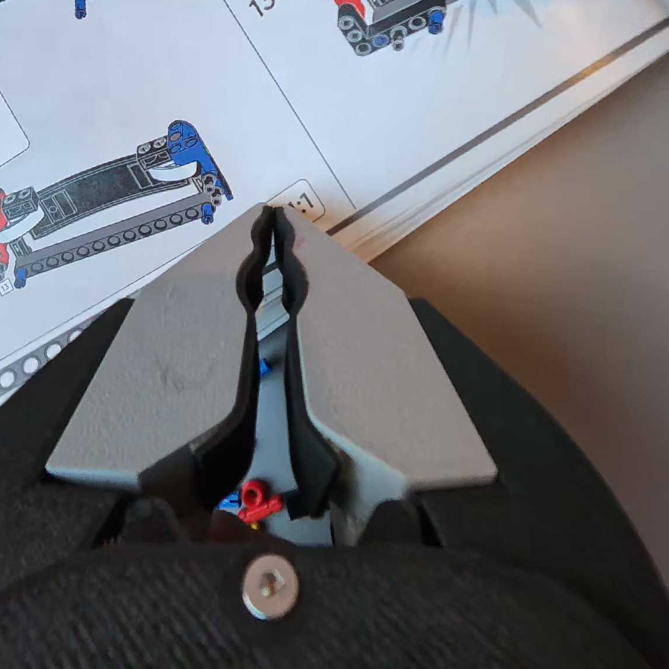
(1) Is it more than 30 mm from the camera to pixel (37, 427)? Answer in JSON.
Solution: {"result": true}
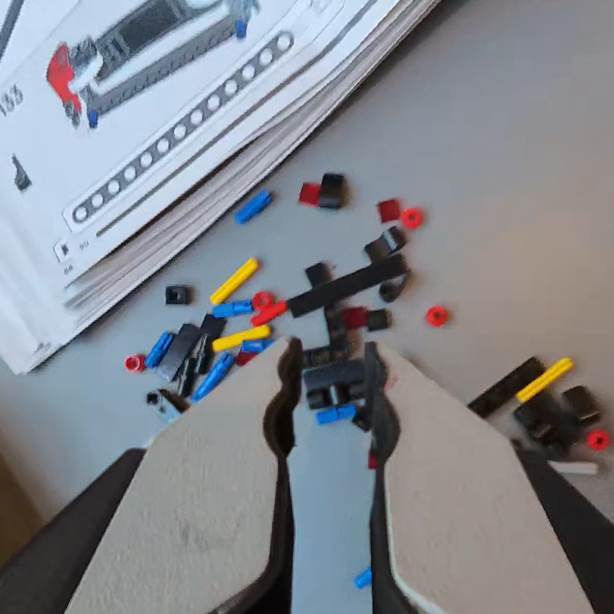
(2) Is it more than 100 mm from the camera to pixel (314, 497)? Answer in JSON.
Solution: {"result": true}
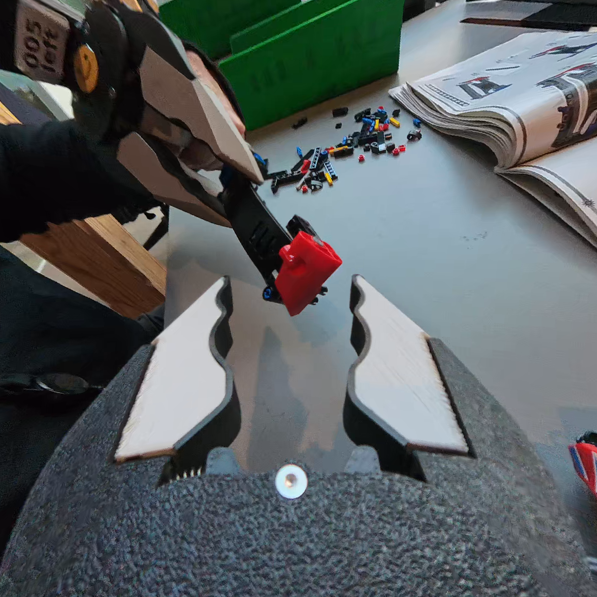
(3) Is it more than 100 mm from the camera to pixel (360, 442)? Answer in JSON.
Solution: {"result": false}
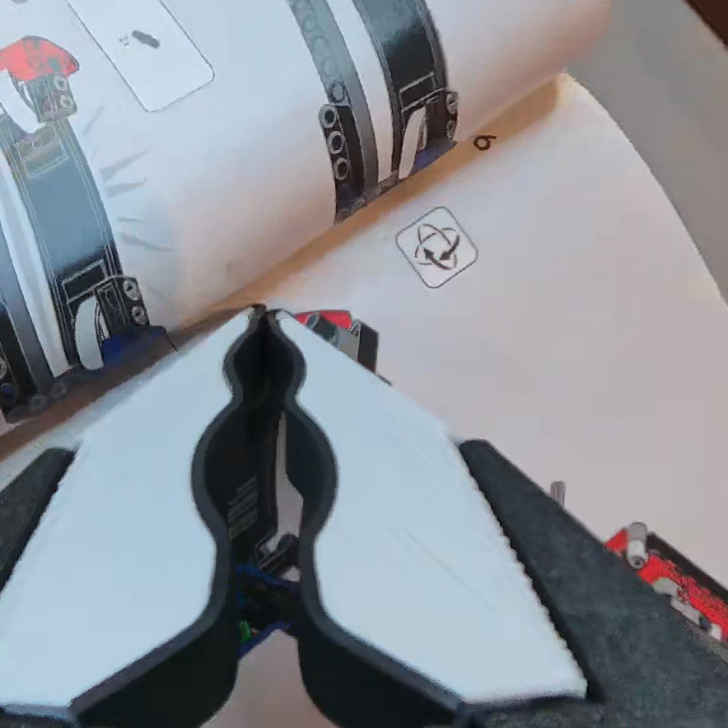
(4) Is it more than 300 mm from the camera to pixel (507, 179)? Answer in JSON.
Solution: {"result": false}
